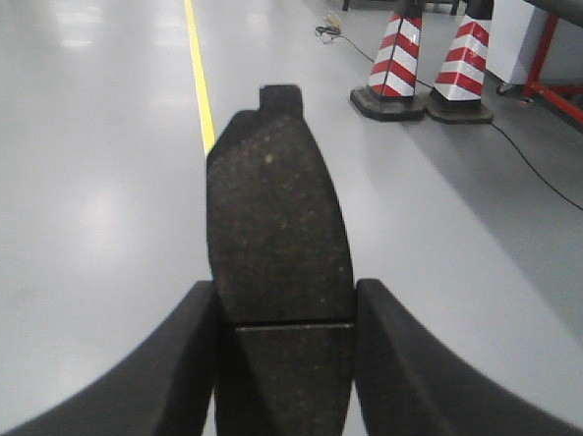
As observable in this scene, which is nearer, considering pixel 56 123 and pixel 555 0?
pixel 555 0

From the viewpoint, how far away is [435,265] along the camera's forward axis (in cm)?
170.4

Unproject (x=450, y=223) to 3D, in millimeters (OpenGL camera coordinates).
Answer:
(620, -20, -1904)

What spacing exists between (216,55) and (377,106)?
46.93 inches

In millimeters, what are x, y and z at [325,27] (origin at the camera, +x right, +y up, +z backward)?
(269, 1503, -3745)

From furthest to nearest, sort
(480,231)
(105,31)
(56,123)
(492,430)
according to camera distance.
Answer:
(105,31)
(56,123)
(480,231)
(492,430)

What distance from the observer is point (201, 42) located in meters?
3.297

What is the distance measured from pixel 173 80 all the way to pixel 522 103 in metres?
2.077

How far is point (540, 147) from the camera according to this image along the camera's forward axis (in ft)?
8.159

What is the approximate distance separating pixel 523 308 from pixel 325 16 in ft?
10.781

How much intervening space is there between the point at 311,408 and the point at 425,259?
1.662m

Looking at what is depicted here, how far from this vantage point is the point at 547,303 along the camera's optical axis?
1.608 m

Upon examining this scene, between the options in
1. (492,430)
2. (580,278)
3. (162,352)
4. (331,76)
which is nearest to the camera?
(492,430)

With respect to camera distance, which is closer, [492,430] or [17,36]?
[492,430]

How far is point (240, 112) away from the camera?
0.134 m

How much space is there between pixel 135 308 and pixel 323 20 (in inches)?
131.59

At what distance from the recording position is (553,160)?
239.0 centimetres

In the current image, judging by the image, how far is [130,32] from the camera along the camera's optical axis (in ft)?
10.830

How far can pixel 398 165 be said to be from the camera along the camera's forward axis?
87.64 inches

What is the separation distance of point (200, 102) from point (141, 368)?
8.374 feet

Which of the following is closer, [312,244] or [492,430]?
[492,430]

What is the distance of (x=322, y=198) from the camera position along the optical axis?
12.5 cm

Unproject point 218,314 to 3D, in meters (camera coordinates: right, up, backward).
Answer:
(-0.018, -0.024, -0.124)
